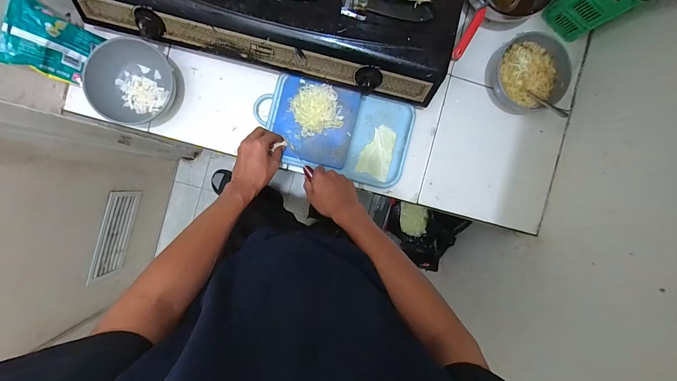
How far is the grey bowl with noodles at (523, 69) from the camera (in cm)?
67.3
